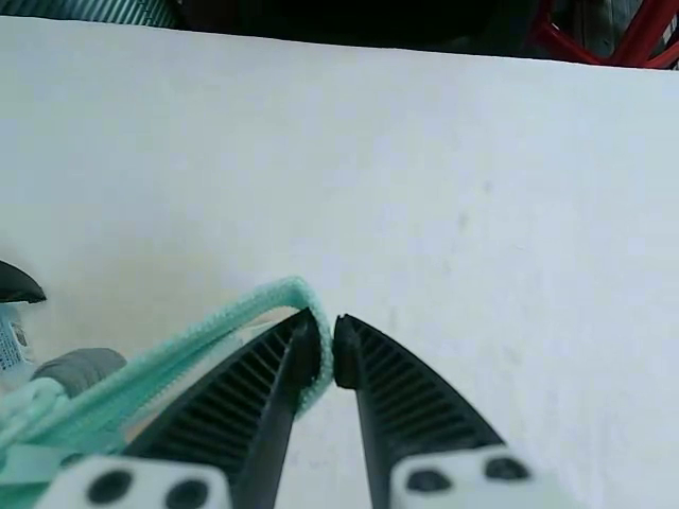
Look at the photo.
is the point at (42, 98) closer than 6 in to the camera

No.

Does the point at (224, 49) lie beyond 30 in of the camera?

No.

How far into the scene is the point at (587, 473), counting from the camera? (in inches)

11.0 in.

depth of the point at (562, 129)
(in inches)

13.3 in.

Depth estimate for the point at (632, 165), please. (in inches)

12.9 in.

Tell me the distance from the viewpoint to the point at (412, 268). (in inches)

12.5 in.

